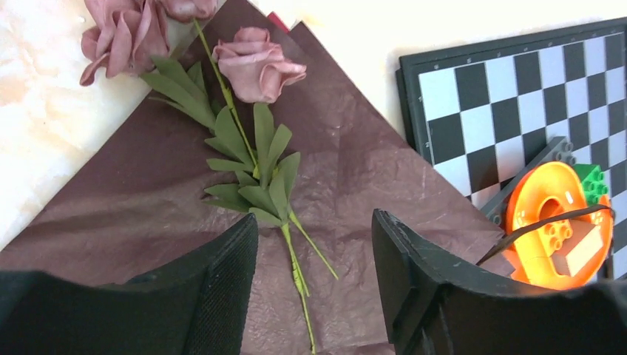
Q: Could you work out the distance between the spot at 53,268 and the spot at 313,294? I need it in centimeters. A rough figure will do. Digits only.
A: 16
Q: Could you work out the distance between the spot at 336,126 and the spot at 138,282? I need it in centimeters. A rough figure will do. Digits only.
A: 18
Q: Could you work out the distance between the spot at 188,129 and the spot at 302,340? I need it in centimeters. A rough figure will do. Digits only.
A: 17
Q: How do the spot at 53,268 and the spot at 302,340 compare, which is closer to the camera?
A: spot at 53,268
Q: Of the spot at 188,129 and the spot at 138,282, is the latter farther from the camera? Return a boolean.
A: false
